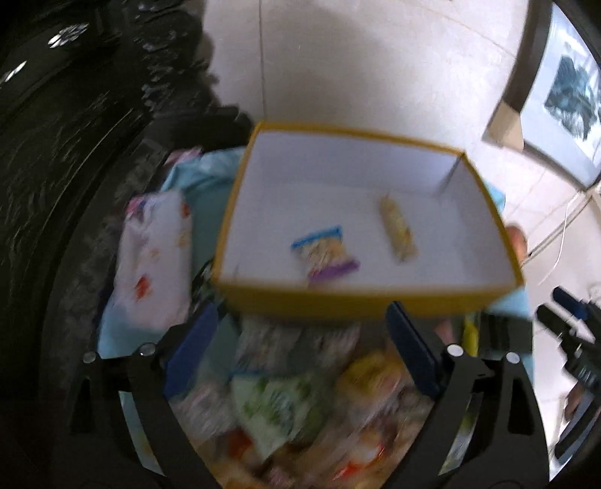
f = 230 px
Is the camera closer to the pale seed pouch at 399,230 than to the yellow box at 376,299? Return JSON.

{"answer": false}

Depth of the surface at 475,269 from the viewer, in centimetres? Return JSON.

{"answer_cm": 26.4}

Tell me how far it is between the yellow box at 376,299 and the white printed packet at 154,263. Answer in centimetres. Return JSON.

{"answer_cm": 24.1}

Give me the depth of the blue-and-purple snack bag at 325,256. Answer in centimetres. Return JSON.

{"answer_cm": 29.5}

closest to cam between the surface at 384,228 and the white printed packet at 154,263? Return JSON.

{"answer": "white printed packet at 154,263"}

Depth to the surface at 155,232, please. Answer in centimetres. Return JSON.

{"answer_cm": 25.2}

